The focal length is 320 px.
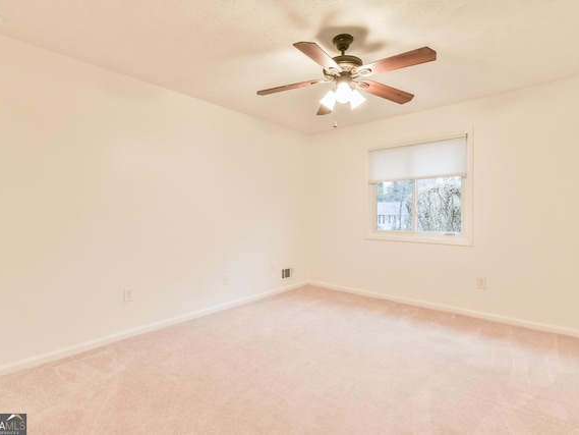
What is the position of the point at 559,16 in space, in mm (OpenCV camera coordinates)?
(1743, -1296, 2074)

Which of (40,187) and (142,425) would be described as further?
(40,187)

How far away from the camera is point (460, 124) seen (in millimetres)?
3667

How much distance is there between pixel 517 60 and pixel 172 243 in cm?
358

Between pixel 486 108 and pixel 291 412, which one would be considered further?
pixel 486 108

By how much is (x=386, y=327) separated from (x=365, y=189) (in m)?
1.97

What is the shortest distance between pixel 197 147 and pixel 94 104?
1.08 m

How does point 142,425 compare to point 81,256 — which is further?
point 81,256

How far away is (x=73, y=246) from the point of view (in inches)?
105

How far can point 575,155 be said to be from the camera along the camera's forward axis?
9.86 feet

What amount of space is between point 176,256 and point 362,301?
95.0 inches

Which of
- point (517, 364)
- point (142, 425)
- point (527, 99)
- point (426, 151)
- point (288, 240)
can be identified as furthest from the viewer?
point (288, 240)

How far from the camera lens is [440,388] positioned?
215 cm

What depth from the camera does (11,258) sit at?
7.75ft

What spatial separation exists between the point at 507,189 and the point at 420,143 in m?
1.11

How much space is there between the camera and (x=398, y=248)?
4.21 meters

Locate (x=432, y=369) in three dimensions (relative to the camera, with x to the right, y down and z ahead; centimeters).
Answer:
(108, 114, 241)

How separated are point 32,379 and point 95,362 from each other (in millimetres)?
385

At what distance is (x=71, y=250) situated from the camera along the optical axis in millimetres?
2662

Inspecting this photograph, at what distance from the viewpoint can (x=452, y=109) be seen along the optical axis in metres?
3.73

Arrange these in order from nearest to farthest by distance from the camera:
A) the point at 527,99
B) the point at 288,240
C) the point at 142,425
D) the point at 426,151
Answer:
the point at 142,425 < the point at 527,99 < the point at 426,151 < the point at 288,240

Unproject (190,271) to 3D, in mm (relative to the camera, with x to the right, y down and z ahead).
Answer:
(-1089, 595, 3524)

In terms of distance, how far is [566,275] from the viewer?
3071 mm
